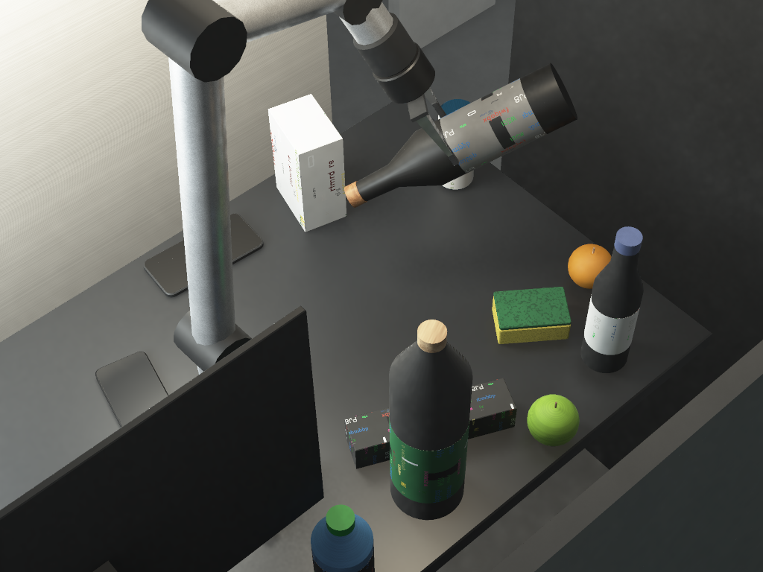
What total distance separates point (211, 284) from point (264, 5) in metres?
0.311

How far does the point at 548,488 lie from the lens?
2578 millimetres

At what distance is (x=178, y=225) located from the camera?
2077 millimetres

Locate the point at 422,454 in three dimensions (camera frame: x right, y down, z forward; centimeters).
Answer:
(4.4, 18.3, 137.0)

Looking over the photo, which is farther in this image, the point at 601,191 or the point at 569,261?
the point at 601,191

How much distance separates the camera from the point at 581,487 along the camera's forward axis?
257.9cm

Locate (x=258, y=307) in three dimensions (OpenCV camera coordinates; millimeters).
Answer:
(-164, 29, 1683)

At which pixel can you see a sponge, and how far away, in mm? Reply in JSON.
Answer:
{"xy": [531, 315], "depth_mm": 1623}

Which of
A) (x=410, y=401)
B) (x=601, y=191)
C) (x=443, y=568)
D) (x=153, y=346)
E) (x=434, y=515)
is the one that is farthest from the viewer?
(x=443, y=568)

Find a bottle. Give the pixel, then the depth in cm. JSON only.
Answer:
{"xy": [429, 424], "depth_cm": 132.1}

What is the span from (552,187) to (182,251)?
0.756 m

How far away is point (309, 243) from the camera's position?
1.753 meters

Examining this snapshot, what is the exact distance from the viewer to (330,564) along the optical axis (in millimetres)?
1325

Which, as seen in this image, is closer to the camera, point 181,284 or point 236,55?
point 236,55

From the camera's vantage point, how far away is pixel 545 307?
5.349 ft

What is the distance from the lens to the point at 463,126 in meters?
1.538

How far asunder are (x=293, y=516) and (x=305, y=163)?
506 mm

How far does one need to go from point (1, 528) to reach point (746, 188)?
3.985 feet

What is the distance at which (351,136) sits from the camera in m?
1.882
